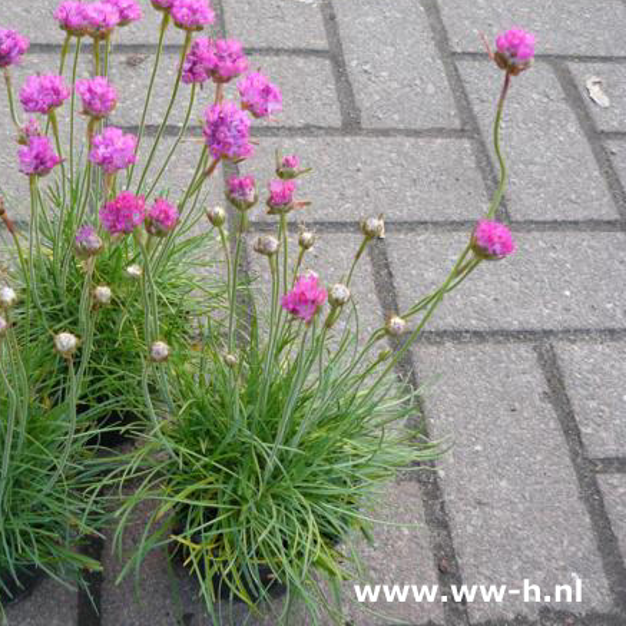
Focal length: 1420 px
Could you tell me the width of the pink flower head @ column 228, row 132? Somewhere near 2.5 centimeters.
Tell which is farther away: the grey paving brick @ column 377, row 176 or the pink flower head @ column 228, row 132. I think the grey paving brick.
What would a ruler say the grey paving brick @ column 377, row 176 is, lengthwise? Around 20.3 centimeters long.
